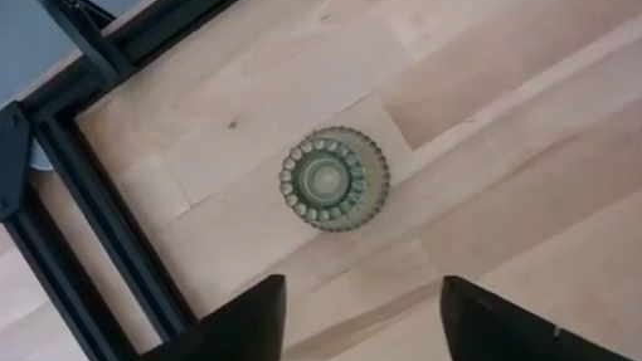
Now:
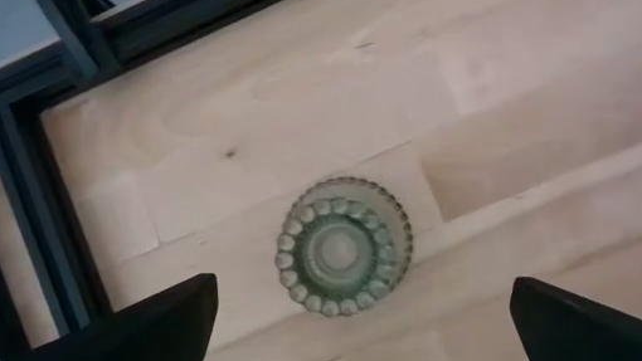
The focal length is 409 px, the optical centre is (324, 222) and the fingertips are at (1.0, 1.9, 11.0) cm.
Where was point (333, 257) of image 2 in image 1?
[322, 186]
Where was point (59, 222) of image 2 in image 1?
[111, 201]
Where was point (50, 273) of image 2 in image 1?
[115, 246]
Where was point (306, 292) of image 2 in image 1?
[305, 207]
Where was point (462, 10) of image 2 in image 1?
out of view
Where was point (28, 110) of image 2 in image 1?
[66, 116]
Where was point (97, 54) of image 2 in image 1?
[114, 60]
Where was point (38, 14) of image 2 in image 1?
[63, 37]
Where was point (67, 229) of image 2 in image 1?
[117, 206]
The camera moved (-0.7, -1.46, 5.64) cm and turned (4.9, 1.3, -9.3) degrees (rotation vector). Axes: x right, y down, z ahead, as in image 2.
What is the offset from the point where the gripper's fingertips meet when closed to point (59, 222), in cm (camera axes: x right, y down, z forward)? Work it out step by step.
Same point in image 1: (111, 201)
Lens distortion: small
With the camera's turn undone = (111, 201) rotated by (-4.9, -1.3, 9.3) degrees = (103, 201)
Parallax in x = 103 - 59 = 44 px
Pixels from centre = 103 - 324 = -221 px
Depth = (focal length * move right - pixels from centre * move ahead) / parallax = (409 * (-0.7) - (-221) * 5.64) / 44 = (-286.3 - (-1246.44)) / 44 = 960.14 / 44 = 21.8 cm
Right of the camera ~ -14.3 cm
Down from the camera ~ 0.0 cm
From the fingertips = (right, down, depth) - fingertips = (-14.3, 0.0, 21.8) - (1.0, 1.9, 11.0) = (-15.3, -1.9, 10.8) cm
Would the fingertips close on that exact spot? no
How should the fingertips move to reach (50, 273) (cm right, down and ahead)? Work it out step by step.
Same point in image 1: (115, 246)
Lens distortion: small
With the camera's turn undone = (115, 246) rotated by (-4.9, -1.3, 9.3) degrees = (98, 246)
Parallax in x = 98 - 50 = 48 px
Pixels from centre = 98 - 324 = -226 px
Depth = (focal length * move right - pixels from centre * move ahead) / parallax = (409 * (-0.7) - (-226) * 5.64) / 48 = (-286.3 - (-1274.64)) / 48 = 988.34 / 48 = 20.6 cm
Right of the camera ~ -14.0 cm
Down from the camera ~ 2.6 cm
From the fingertips = (right, down, depth) - fingertips = (-14.0, 2.6, 20.6) - (1.0, 1.9, 11.0) = (-15.0, 0.7, 9.6) cm
Would the fingertips close on that exact spot? no
